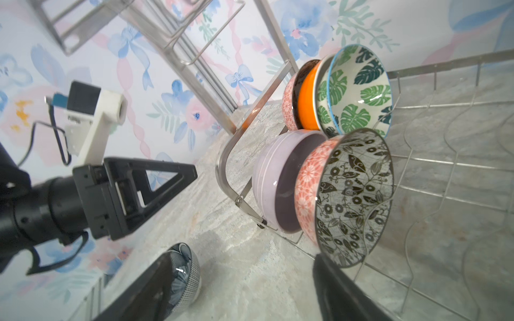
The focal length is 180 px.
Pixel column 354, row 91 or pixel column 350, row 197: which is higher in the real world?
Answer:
pixel column 354, row 91
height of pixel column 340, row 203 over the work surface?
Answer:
5.5 centimeters
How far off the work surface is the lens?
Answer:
26.5 centimeters
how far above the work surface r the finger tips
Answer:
18.4 centimeters
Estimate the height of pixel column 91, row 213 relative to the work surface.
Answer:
23.0 centimeters
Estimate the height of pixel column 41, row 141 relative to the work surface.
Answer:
34.3 centimeters
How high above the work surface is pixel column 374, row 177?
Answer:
6.7 centimeters
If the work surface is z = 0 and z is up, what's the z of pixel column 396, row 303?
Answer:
0.0 centimeters
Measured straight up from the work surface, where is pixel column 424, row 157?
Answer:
0.0 centimeters
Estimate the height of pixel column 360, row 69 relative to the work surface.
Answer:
10.7 centimeters
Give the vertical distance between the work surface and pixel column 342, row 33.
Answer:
10.2 centimeters
